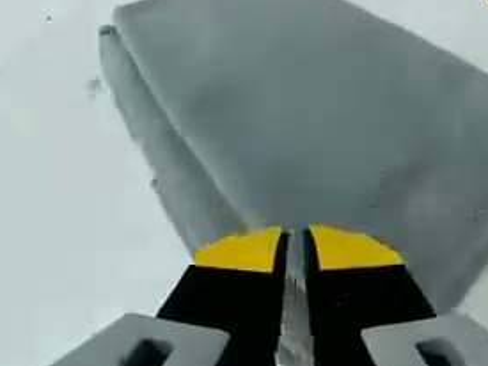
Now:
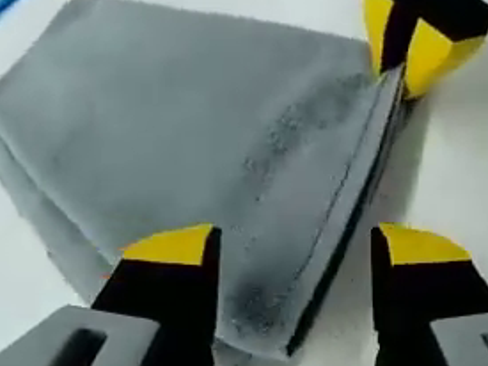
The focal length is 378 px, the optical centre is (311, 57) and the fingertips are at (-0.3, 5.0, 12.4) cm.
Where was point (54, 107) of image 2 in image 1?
[197, 49]
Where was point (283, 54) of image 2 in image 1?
[448, 83]
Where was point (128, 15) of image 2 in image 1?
out of view
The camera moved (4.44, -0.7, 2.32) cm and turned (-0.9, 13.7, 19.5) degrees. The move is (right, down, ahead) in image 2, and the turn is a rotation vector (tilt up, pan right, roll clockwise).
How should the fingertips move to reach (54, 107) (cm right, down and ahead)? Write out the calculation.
In image 1: (197, 49)
Lens distortion: too large to triangulate
Depth by eye ~ 22.6 cm
Right of the camera ~ -18.7 cm
Down from the camera ~ 3.6 cm
From the fingertips = (right, down, depth) - fingertips = (-18.7, 3.6, 22.6) - (-0.3, 5.0, 12.4) = (-18.4, -1.4, 10.2) cm
Between the fingers? no
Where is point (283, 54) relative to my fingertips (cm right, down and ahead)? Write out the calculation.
In image 1: (448, 83)
Lens distortion: too large to triangulate
Depth by eye ~ 21.8 cm
Right of the camera = (x - centre x) * depth / focal length = (283 - 311) * 21.8 / 378 = -1.6 cm
Down from the camera = (y - centre y) * depth / focal length = (54 - 57) * 21.8 / 378 = -0.2 cm
From the fingertips = (right, down, depth) - fingertips = (-1.6, -0.2, 21.8) - (-0.3, 5.0, 12.4) = (-1.3, -5.2, 9.4) cm
Between the fingers? no
